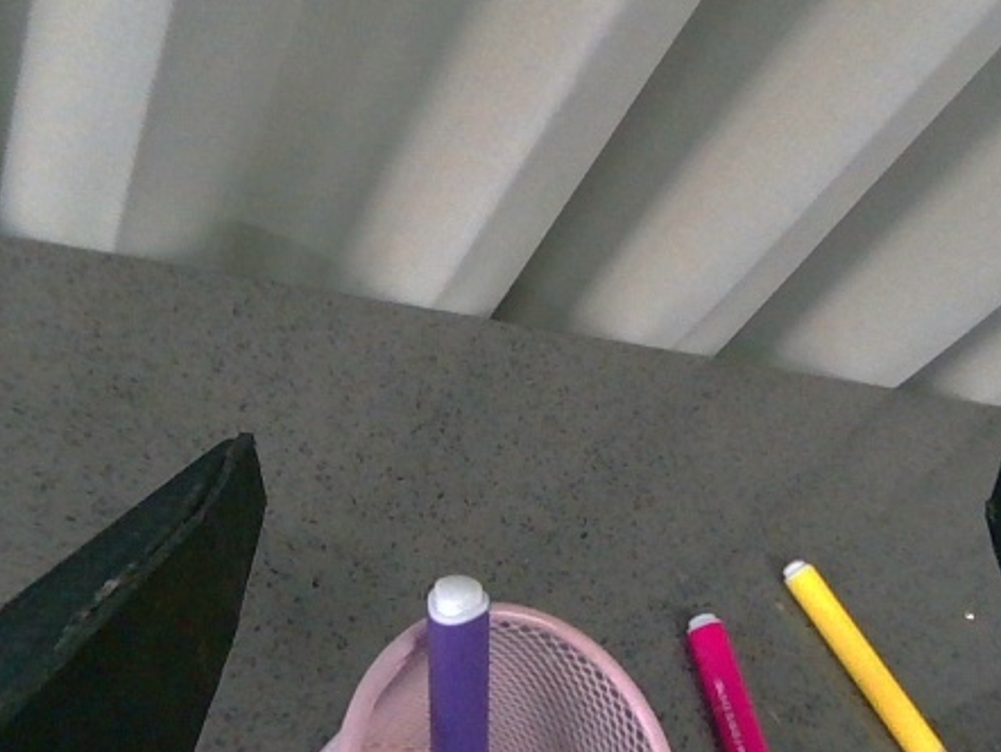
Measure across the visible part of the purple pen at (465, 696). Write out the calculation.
Real size ≈ 1.3 cm
Endpoints: (431, 696), (488, 696)
Size in pixels = 488 - 431 = 57 px
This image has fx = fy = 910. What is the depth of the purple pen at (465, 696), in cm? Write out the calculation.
Depth = focal length · real size / size in pixels = 910 · 1.3 / 57 = 20.8 cm
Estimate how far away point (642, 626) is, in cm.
39.0
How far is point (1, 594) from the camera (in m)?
0.275
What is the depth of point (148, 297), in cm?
38.7
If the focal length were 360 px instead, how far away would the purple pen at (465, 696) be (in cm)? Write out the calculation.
Depth = focal length · real size / size in pixels = 360 · 1.3 / 57 = 8.2 cm
